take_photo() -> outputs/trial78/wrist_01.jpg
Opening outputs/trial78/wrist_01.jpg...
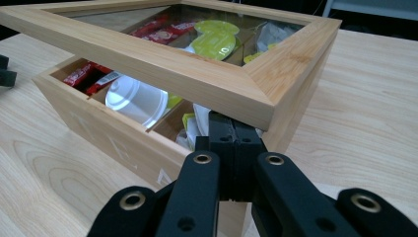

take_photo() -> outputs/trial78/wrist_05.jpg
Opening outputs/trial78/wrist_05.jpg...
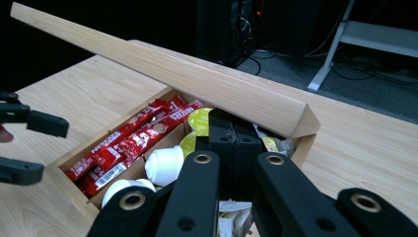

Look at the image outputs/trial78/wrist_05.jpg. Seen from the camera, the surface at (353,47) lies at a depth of 183.6 cm.
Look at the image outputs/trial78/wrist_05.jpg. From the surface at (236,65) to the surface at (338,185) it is 156.3 cm.
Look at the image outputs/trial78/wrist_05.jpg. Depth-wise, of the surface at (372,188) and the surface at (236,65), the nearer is the surface at (372,188).
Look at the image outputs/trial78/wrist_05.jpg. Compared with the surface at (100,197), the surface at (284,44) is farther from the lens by 147.5 cm.
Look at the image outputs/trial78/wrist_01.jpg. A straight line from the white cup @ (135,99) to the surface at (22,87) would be 28.3 cm long.
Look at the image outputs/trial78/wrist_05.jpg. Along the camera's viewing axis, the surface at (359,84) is 152.4 cm out.
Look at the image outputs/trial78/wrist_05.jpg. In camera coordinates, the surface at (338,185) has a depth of 29.1 cm.
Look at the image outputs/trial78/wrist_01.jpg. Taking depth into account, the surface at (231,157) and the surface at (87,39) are 13.1 cm apart.
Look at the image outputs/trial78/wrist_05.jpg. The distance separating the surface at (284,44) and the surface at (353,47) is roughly 66.8 cm.
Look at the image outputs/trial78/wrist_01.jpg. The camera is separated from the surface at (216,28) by 25.5 cm.
